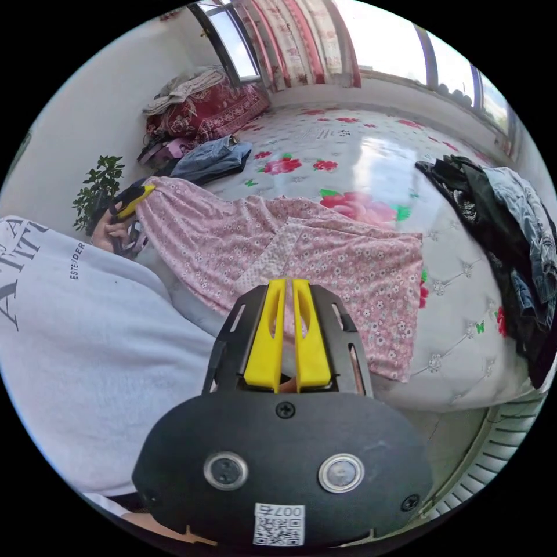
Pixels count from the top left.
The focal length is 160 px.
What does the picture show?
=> A pink floral garment is spread out on a bed with a floral cover, seen from behind a black and yellow gripper.
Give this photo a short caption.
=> Handling a pink garment on a bed
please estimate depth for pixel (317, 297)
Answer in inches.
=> 3.8 inches
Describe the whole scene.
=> A fisheye view shows a bed with a pale cover printed with red flowers, with a pink floral garment laid across it and piles of clothes and fabric around it. A black gripper with yellow jaws is in the foreground, and a person in a light top with printed lettering is on the left, holding another yellow-tipped device. There are windows and a patterned curtain behind the bed, and a green plant on the left.
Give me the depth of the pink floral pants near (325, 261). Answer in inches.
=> 12.1 inches
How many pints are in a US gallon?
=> There are 8 US pints in a US gallon.
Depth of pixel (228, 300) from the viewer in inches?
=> 12.6 inches
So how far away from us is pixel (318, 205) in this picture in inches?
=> 14.4 inches
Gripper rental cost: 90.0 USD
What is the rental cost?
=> The gripper rental costs 90.0 USD.
